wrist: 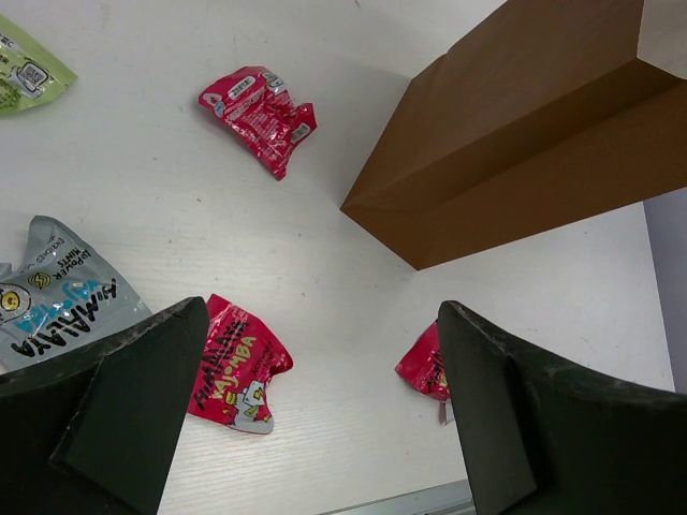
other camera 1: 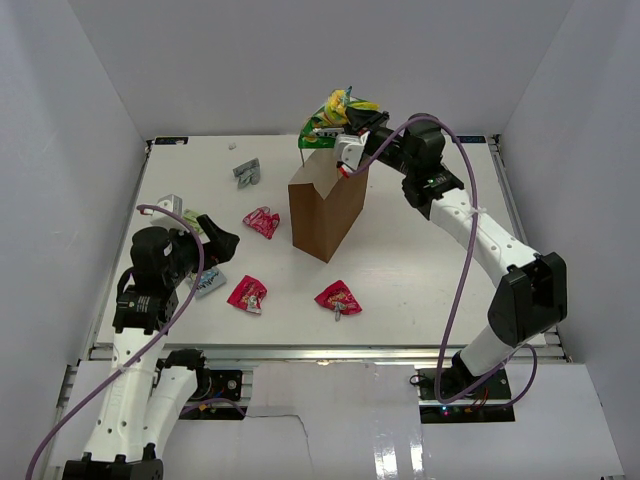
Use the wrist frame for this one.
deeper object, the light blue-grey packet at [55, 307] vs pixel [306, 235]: pixel [306, 235]
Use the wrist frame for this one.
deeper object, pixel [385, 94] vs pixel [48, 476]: pixel [385, 94]
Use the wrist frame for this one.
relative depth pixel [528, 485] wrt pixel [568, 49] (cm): -16.9
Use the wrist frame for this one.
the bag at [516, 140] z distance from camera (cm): 26.7
